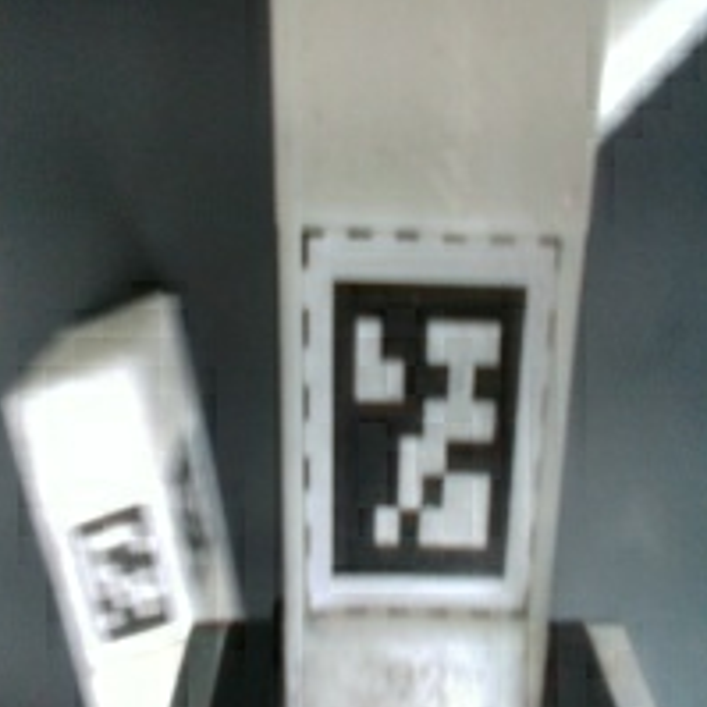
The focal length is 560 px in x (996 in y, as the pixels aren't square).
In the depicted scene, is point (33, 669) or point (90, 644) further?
point (33, 669)

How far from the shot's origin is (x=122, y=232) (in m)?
0.154

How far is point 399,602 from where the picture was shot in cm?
7.4

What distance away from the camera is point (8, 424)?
16.4 centimetres

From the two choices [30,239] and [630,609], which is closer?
[30,239]

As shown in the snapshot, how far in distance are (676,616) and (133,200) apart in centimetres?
17.8

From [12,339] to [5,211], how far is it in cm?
2.0

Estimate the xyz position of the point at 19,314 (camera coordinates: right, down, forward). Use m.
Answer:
(-0.092, -0.006, 0.158)

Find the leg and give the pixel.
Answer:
[424, 360]

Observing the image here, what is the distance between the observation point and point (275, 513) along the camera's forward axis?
6.64 inches

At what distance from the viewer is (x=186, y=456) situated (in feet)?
0.501

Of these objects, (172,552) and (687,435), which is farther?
(687,435)

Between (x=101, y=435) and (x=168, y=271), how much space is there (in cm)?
3.4

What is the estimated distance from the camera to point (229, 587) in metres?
0.172

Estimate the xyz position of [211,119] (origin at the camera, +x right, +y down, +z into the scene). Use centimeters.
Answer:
(-3.7, -3.5, 14.9)

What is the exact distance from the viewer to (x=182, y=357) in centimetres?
15.9

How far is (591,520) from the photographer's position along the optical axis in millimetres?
170

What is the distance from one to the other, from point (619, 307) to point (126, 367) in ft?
0.430
